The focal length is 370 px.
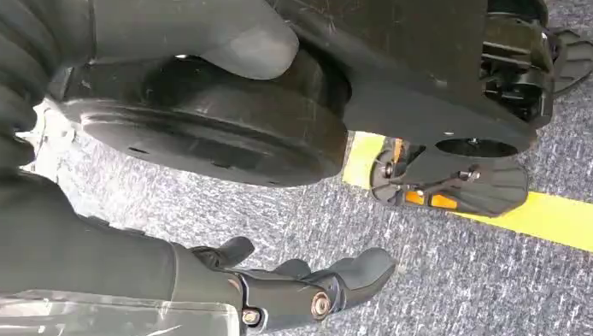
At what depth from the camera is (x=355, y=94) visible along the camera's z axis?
225 mm

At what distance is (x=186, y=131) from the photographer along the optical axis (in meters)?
0.147

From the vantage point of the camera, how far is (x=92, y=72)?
0.474 ft

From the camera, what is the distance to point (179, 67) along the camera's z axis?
141 millimetres

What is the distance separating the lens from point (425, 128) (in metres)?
0.301

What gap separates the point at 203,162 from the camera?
174 mm
